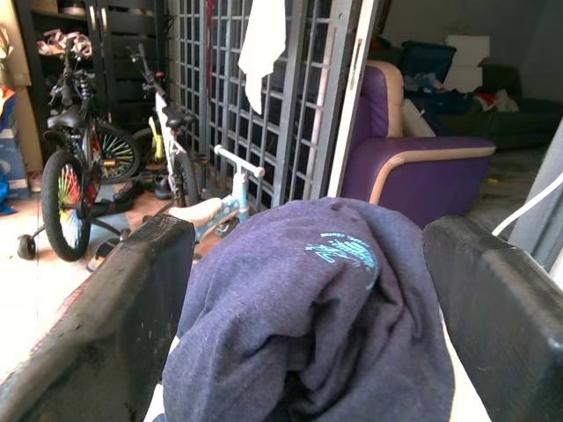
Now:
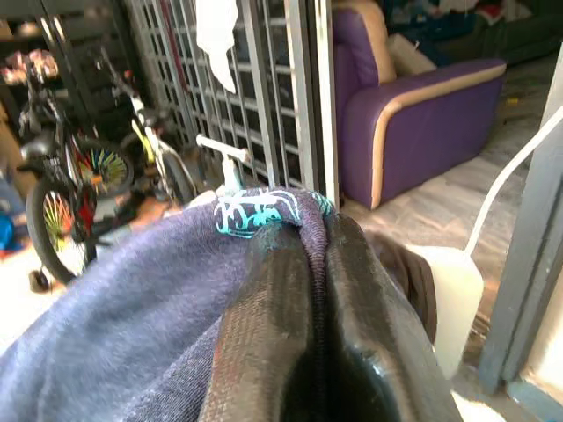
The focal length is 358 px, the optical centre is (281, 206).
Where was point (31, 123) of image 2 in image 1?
[63, 97]
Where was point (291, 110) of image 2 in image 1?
[308, 142]
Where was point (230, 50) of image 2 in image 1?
[267, 77]
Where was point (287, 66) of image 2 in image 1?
[313, 103]
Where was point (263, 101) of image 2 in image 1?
[287, 128]
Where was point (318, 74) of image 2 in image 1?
[342, 117]
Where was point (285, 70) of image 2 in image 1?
[312, 106]
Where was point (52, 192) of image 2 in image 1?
[67, 164]
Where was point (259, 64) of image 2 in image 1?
[292, 95]
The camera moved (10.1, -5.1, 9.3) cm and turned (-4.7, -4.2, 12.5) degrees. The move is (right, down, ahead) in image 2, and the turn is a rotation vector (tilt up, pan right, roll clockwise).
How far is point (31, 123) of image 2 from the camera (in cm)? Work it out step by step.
In image 1: (63, 97)
Lens distortion: small
Corrected for the turn = (63, 97) rotated by (4.7, 4.2, -12.5) degrees = (72, 116)
Parallax in x = 72 − 31 = 41 px
Pixels from centre = 72 − 281 = -209 px
Depth = (focal length × move right − pixels from centre × move ahead) ÷ parallax = (358 × 10.1 − (-209) × 9.3) ÷ 41 = (3615.8 − (-1943.7)) ÷ 41 = 5559.5 ÷ 41 = 135.6 cm
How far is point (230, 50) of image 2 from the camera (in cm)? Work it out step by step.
In image 1: (267, 77)
Lens distortion: small
Corrected for the turn = (267, 77) rotated by (4.7, 4.2, -12.5) degrees = (261, 47)
Parallax in x = 261 − 230 = 31 px
Pixels from centre = 261 − 281 = -20 px
Depth = (focal length × move right − pixels from centre × move ahead) ÷ parallax = (358 × 10.1 − (-20) × 9.3) ÷ 31 = (3615.8 − (-186)) ÷ 31 = 3801.8 ÷ 31 = 122.6 cm
